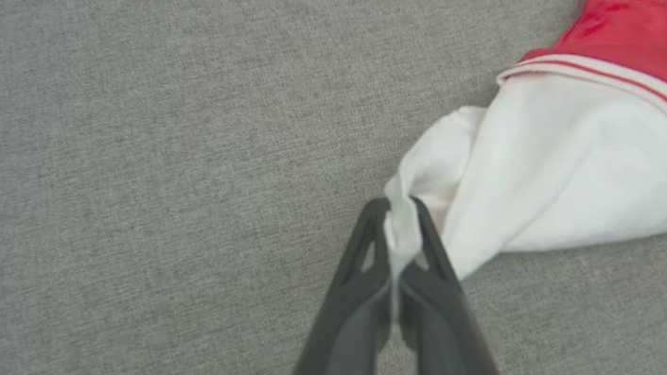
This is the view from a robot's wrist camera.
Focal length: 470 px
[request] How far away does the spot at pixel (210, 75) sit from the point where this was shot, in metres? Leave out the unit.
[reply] 0.178
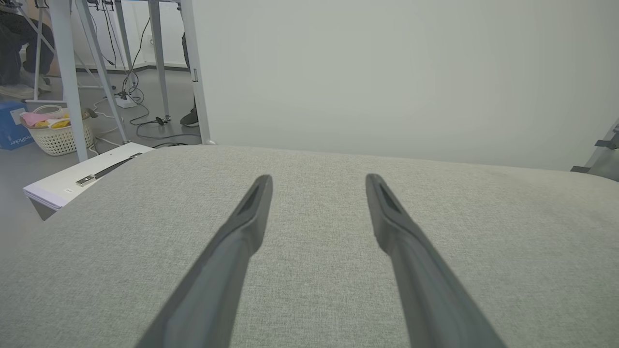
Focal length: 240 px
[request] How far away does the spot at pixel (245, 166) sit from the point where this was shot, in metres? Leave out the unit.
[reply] 0.375
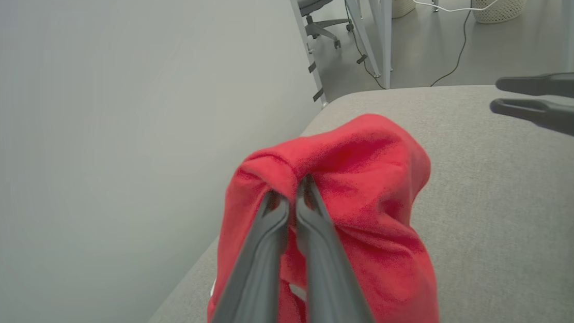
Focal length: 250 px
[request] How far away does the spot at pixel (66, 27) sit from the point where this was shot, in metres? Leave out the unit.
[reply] 0.336
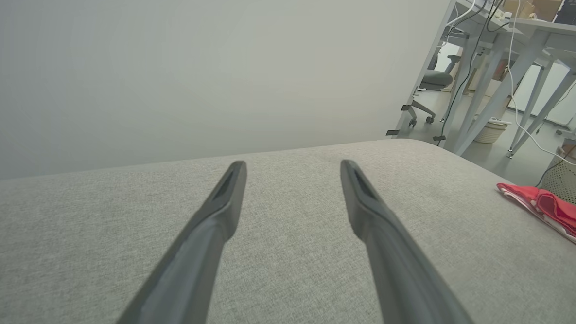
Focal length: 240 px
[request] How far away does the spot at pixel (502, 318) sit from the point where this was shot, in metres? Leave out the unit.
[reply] 0.190
